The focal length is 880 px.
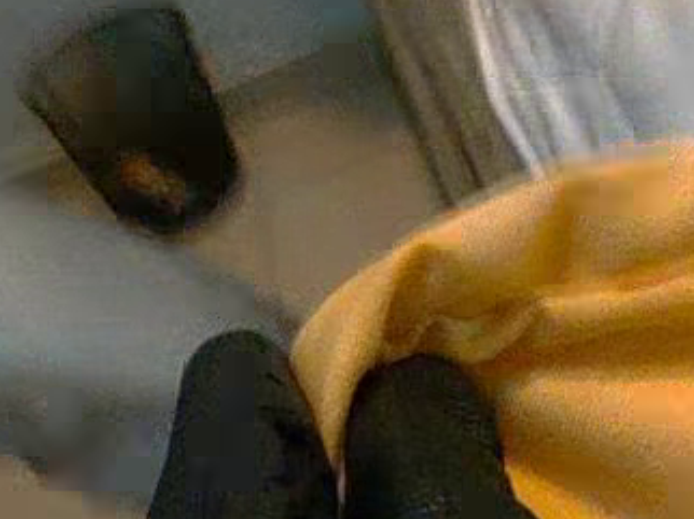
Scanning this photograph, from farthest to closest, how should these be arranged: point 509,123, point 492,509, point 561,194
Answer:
point 509,123 > point 561,194 > point 492,509

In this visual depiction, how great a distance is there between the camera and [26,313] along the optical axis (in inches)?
9.23

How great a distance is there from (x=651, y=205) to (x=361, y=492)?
0.132 feet

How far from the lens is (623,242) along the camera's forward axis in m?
0.09

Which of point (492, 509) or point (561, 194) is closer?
point (492, 509)

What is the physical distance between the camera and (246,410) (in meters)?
0.07

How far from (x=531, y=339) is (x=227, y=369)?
31 millimetres

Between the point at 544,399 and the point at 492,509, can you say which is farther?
the point at 544,399

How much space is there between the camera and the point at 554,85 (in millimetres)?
356

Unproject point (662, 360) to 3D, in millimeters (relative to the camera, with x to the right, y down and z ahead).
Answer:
(31, 10, 91)

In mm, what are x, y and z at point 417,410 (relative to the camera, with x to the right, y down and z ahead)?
(6, 13, 76)

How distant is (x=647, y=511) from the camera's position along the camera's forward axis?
8.6cm

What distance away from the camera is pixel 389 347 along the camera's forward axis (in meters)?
0.08

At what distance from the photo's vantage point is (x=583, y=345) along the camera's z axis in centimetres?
9.0

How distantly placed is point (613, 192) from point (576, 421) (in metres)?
0.02

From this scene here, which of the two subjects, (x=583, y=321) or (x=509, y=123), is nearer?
(x=583, y=321)

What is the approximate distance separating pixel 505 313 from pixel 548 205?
11 millimetres

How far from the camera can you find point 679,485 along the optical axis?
0.08m

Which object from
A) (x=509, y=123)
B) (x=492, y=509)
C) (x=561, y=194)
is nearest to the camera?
(x=492, y=509)

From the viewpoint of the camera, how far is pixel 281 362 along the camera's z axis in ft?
0.27

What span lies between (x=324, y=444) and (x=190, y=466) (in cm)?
1.2

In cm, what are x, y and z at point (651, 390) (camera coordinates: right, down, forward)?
(3.0, 1.3, 8.9)
